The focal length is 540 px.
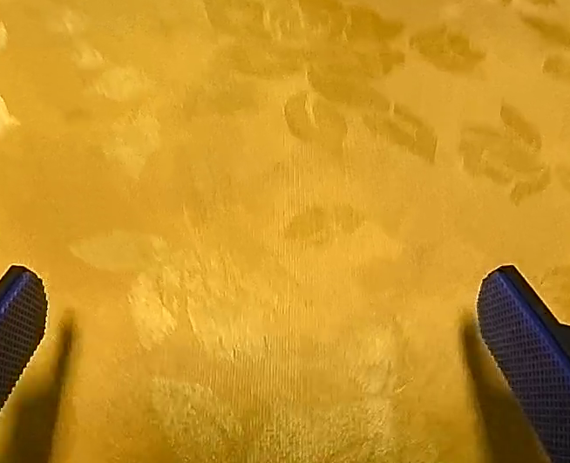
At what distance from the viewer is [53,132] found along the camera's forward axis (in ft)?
0.554

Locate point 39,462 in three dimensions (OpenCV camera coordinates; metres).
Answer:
(-0.058, 0.059, 0.114)

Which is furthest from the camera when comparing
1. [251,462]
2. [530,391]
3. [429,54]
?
[429,54]

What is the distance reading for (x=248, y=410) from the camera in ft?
0.411

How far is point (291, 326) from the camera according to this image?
0.137 m

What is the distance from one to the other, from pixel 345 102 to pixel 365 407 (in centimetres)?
10.3

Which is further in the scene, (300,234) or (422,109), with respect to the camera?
(422,109)

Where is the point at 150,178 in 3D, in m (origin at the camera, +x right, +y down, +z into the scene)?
(-0.041, -0.016, 0.160)

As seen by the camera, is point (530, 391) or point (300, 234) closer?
point (530, 391)

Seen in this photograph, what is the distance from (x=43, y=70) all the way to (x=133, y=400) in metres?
0.132

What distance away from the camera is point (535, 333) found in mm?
92

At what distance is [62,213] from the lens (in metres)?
0.152

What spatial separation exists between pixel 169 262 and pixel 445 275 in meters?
0.076

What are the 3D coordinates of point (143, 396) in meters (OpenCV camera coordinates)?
(-0.034, 0.042, 0.125)

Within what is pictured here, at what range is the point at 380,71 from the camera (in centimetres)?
19.0

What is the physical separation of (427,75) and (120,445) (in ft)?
0.521

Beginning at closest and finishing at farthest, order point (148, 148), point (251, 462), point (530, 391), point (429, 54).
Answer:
point (530, 391)
point (251, 462)
point (148, 148)
point (429, 54)

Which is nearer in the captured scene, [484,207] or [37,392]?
[37,392]

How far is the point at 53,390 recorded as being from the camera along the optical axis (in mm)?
124

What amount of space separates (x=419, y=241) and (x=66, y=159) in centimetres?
11.2

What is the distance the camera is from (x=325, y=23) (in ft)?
0.670

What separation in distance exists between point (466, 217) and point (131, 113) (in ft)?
0.376

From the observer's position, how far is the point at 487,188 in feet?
0.531
